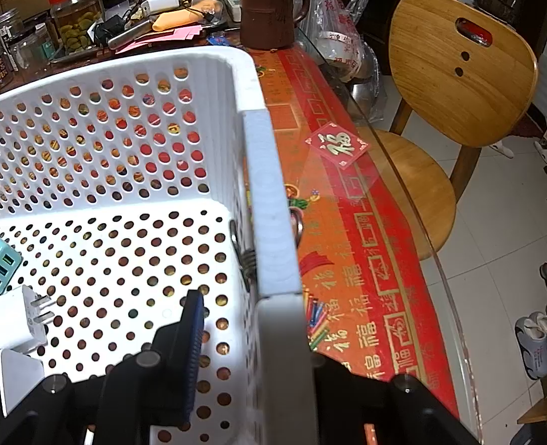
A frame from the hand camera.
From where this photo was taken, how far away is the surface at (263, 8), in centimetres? ~38.0 cm
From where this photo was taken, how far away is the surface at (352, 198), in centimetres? ~26.1 cm
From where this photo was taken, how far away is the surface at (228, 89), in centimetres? ~15.0 cm
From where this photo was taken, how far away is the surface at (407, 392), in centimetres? ~7.0 cm
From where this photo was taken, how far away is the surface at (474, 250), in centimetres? ~114.0 cm
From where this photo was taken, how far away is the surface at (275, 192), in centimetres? ~8.9 cm
